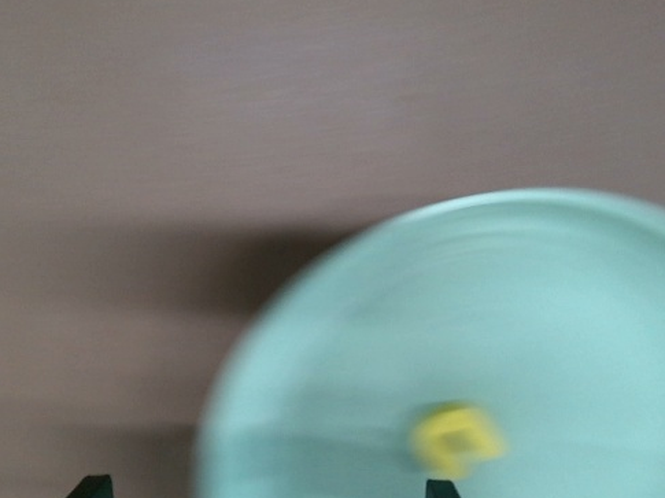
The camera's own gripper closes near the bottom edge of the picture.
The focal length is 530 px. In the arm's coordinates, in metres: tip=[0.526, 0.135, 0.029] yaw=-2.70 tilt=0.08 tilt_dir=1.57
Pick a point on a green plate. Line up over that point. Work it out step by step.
Green plate: pixel (580, 313)
Where the gripper would land: (280, 454)
Error right in the picture ≈ 0.105 m
Error up in the picture ≈ 0.049 m
Picture right, in the arm's axes = (cos(yaw), sin(yaw)) = (cos(-2.70), sin(-2.70)) = (-0.904, -0.427)
Picture up, in the arm's axes = (-sin(yaw), cos(yaw)) = (0.427, -0.904)
Move = error right × picture right + error up × picture up = 0.105 × (-0.904, -0.427) + 0.049 × (0.427, -0.904) = (-0.074, -0.089) m
Goal = tip + move = (0.526, 0.135) + (-0.074, -0.089) = (0.452, 0.046) m
Distance to move = √((-0.074)² + (-0.089)²) = 0.116 m
Already lined up (within 0.02 m)? 0.116 ≥ 0.02, so no
